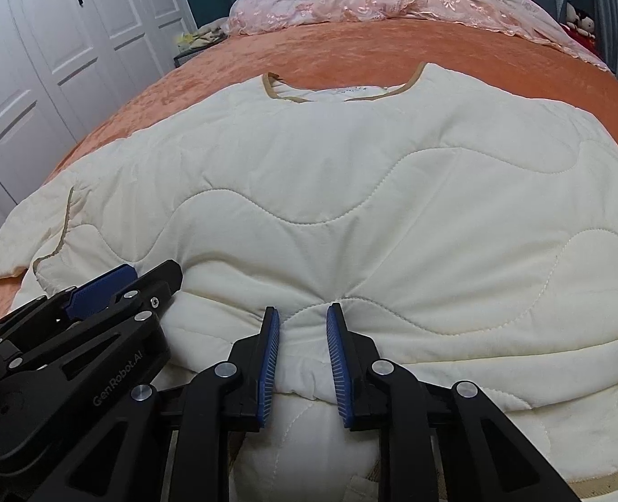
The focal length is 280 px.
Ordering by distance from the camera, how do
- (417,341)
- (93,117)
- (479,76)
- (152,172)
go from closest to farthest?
(417,341) → (152,172) → (479,76) → (93,117)

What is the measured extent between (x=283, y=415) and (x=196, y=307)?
0.206 feet

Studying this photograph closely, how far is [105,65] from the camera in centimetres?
85.4

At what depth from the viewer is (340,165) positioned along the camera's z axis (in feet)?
0.410

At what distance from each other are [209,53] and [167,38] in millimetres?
942

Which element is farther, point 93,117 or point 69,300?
point 93,117

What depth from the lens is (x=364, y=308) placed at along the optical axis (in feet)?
0.342

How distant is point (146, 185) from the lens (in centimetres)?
15.9

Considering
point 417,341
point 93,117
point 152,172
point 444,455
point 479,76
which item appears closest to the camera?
point 444,455

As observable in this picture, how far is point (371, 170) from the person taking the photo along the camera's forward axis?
4.70 inches

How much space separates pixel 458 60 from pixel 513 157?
36.8 cm

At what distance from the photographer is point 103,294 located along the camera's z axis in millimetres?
118

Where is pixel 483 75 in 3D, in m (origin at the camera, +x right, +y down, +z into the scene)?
(0.251, -0.247, 0.276)

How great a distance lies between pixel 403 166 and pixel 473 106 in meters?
0.085

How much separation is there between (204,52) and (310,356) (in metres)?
1.127

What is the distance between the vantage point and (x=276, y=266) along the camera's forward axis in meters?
0.116

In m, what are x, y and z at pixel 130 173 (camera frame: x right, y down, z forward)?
(-0.136, -0.058, 0.173)

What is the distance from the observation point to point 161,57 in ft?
3.915

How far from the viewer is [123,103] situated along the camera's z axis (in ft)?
3.444

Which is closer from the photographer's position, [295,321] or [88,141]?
[295,321]

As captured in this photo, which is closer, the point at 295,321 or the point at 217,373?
the point at 217,373

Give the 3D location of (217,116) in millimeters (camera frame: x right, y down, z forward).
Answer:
(-79, -115, 210)

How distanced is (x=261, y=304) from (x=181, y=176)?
96 millimetres
